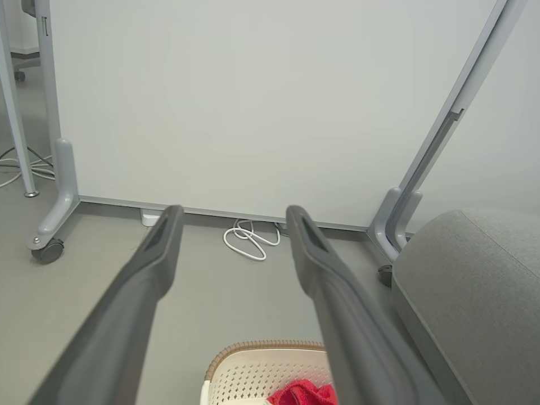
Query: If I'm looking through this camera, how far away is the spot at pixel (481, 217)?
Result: From where the picture was taken, the spot at pixel (481, 217) is about 57.7 centimeters away.
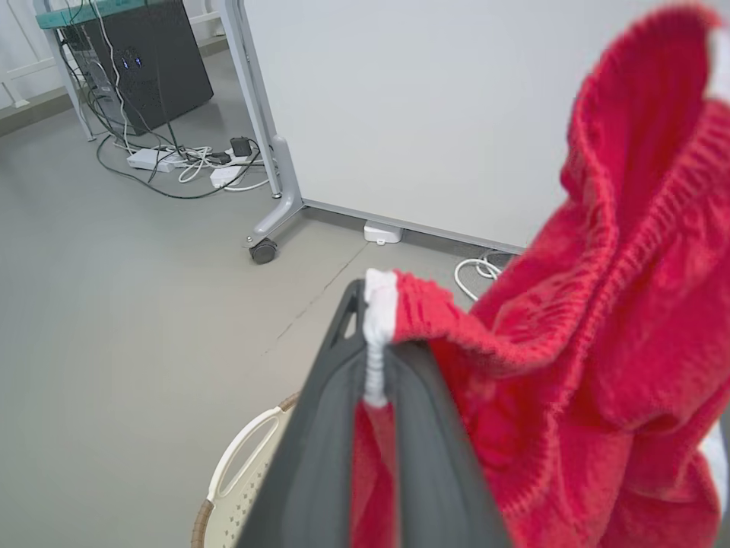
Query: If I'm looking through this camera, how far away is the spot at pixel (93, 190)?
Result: From where the picture was taken, the spot at pixel (93, 190) is about 128.5 centimeters away.
